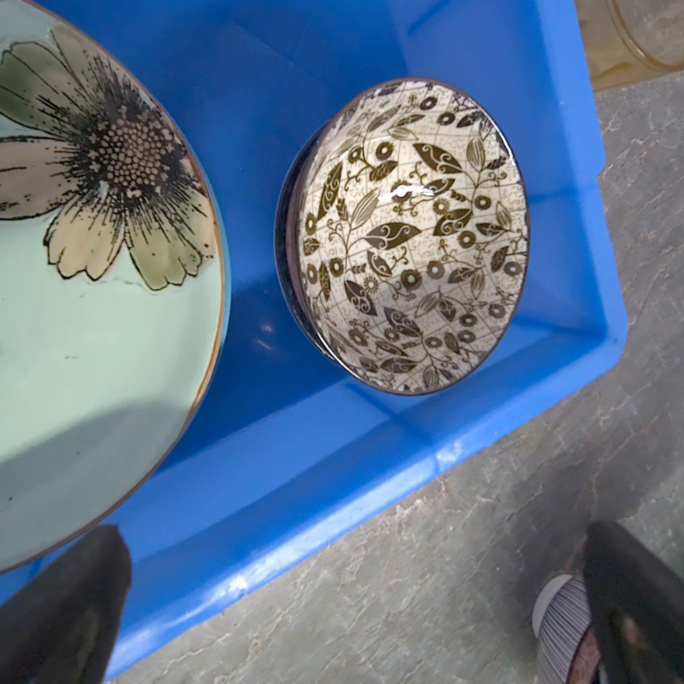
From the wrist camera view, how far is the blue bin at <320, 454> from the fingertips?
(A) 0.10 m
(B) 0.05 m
A
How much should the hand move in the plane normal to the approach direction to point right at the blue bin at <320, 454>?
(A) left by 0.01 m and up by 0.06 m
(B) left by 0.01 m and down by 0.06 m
B
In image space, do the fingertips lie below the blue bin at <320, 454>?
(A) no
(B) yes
B
